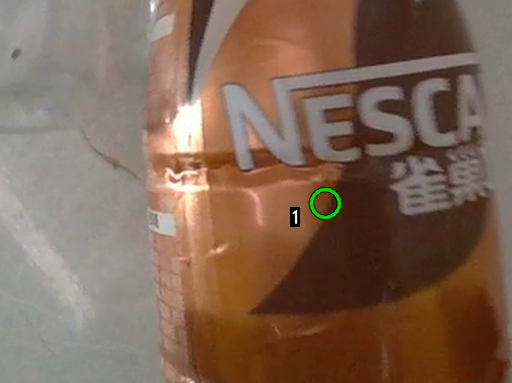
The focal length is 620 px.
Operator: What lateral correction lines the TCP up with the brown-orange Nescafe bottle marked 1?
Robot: 1.2 cm to the right.
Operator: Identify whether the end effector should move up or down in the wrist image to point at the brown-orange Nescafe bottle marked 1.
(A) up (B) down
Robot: A
